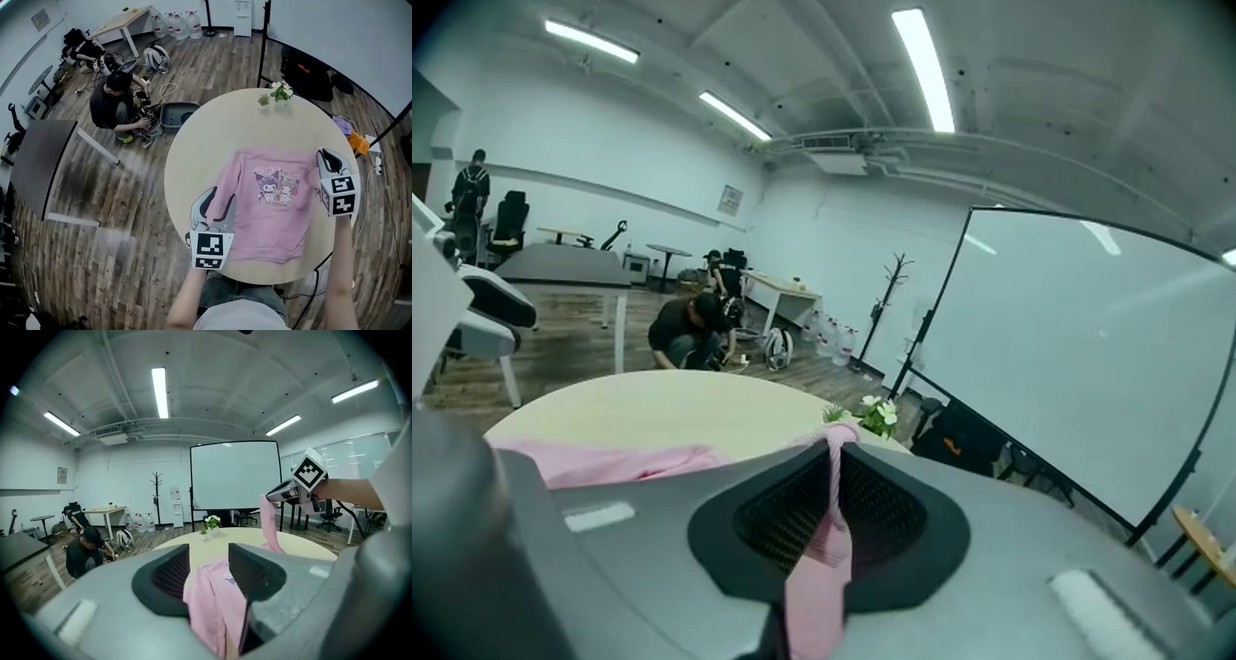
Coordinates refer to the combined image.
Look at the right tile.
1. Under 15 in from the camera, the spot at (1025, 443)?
No.
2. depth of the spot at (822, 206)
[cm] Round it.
372
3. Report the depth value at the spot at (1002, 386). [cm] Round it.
70
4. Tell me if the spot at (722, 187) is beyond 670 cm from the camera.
No.
